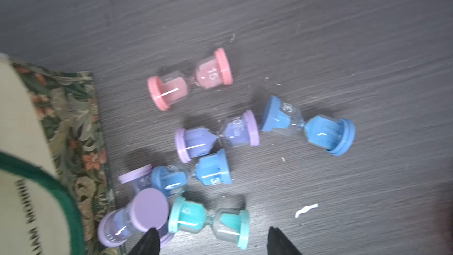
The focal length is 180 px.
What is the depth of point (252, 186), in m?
0.25
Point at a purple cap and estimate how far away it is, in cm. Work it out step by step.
Pixel: (249, 117)
Opposite edges: (247, 110), (256, 145)
Apparent size = sqrt((256 - 247)**2 + (145 - 110)**2) = 36 px
Real size ~ 4.3 cm
Depth = focal length * real size / apparent size = 180 * 4.3 / 36 = 21.5 cm
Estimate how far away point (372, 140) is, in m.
0.24
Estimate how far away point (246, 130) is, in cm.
21.4
